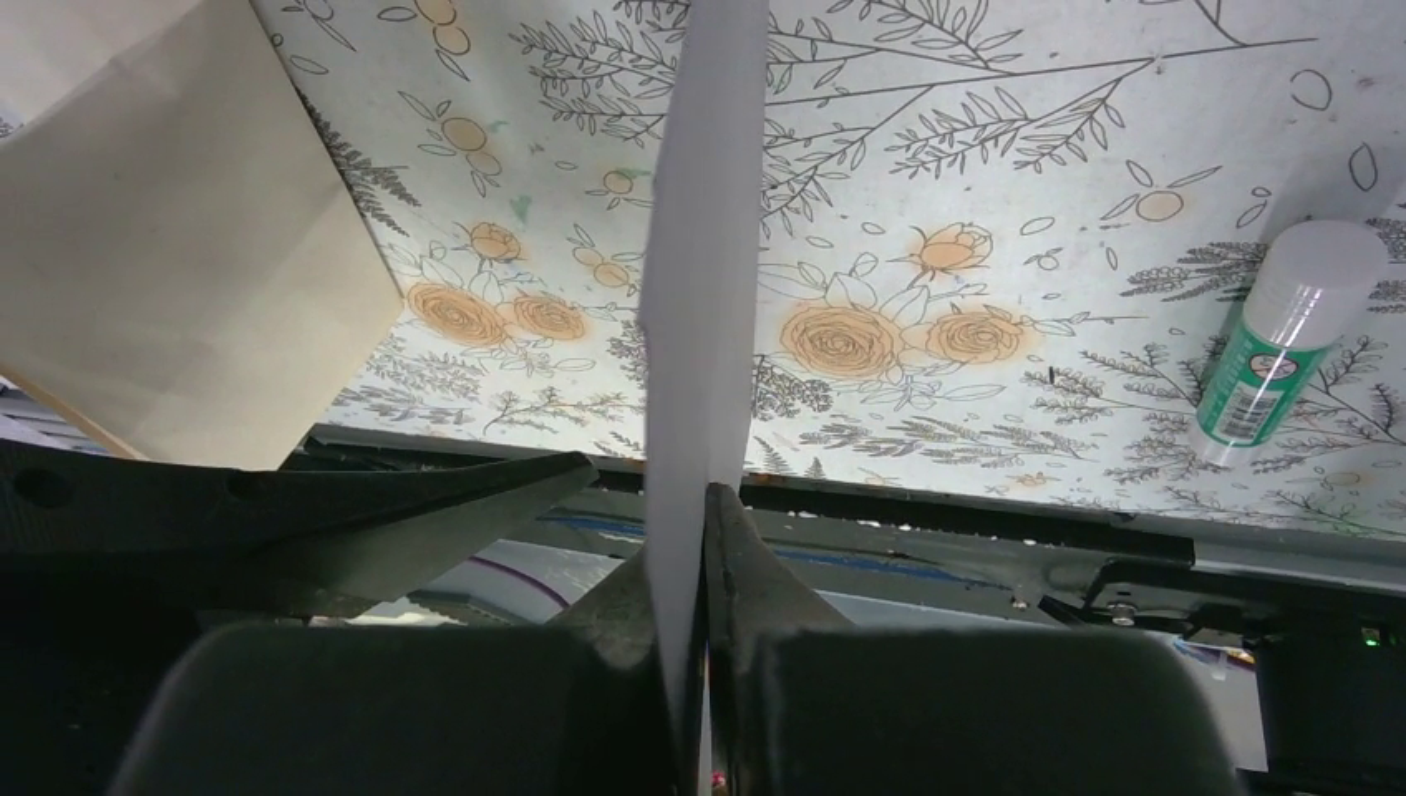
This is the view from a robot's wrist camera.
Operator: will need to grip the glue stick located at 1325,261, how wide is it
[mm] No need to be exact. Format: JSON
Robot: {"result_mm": 20}
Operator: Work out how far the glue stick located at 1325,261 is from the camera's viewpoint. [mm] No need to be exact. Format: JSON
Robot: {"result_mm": 149}
